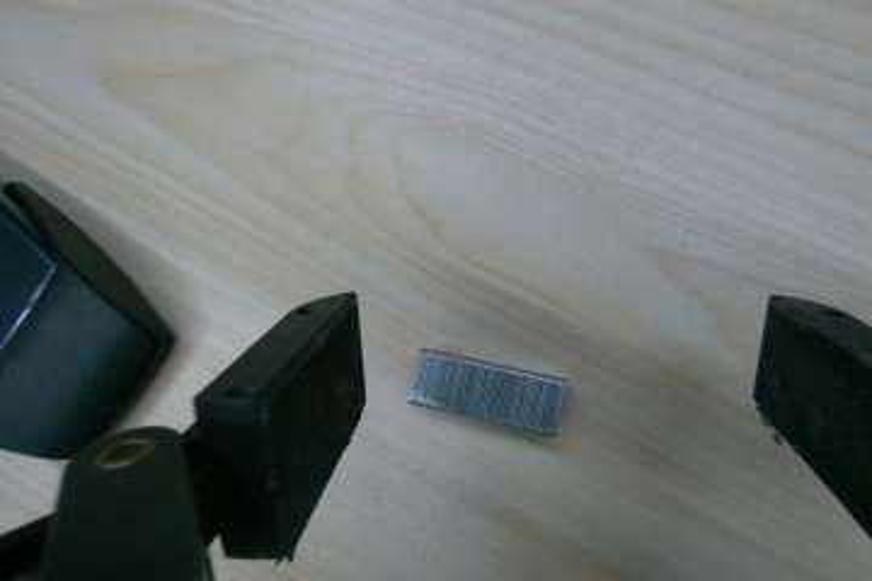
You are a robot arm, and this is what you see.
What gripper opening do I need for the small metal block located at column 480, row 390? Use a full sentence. Side to side, the width of the small metal block located at column 480, row 390 is about 1.2 centimetres.
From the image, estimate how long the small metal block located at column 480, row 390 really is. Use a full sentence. Judging from the image, the small metal block located at column 480, row 390 is about 3.4 centimetres long.
